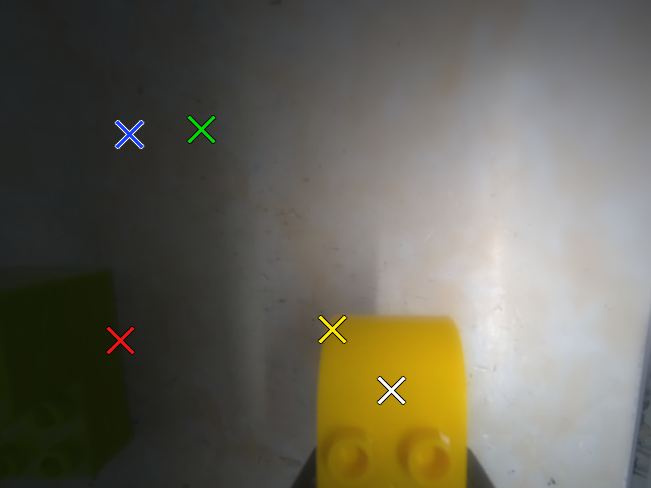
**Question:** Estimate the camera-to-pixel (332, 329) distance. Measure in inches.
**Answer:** 2.7 in or so.

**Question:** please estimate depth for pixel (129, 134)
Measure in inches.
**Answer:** Around 4.7 in.

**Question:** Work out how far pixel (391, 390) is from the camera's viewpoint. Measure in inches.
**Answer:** It's roughly 2.4 in from the lens.

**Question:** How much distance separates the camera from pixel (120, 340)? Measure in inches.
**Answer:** The camera is 5.0 in from pixel (120, 340).

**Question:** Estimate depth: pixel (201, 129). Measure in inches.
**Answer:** I'd say 4.6 in.

